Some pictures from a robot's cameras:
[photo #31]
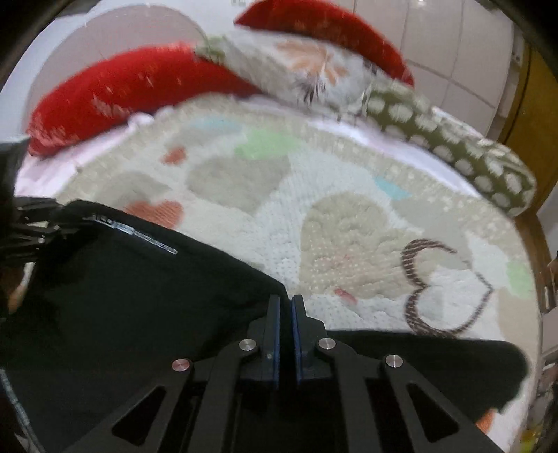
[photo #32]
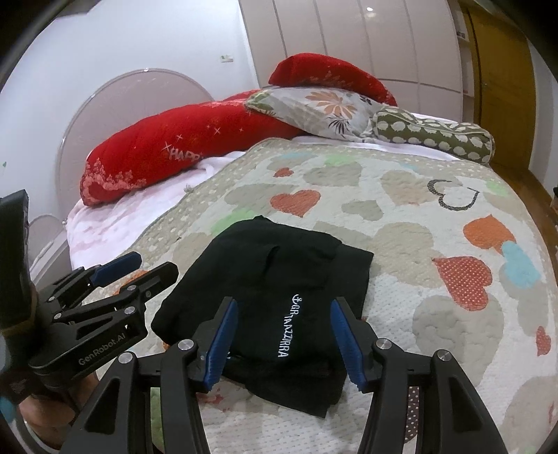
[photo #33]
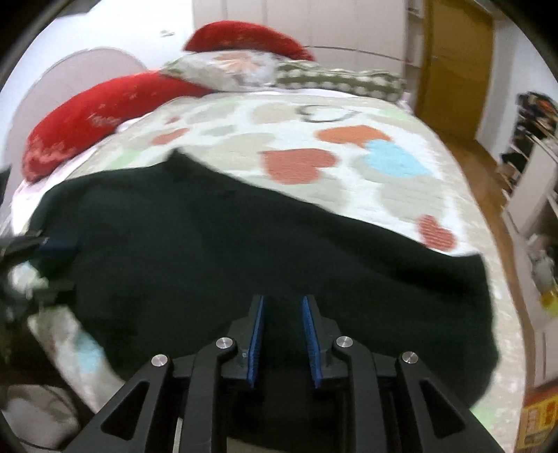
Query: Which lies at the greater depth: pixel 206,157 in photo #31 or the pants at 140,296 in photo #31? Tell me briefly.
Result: pixel 206,157 in photo #31
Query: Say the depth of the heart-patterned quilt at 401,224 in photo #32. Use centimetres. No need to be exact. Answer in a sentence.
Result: That's 29cm.
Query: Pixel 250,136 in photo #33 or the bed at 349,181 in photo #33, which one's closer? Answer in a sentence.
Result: Pretty sure it's the bed at 349,181 in photo #33.
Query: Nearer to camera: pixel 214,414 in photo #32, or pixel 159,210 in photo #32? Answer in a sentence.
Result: Pixel 214,414 in photo #32 is nearer.
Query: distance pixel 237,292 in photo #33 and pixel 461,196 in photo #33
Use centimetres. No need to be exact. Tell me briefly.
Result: Roughly 28cm.
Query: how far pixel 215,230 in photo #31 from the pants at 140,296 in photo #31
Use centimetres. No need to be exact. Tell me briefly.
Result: Looks like 9cm.
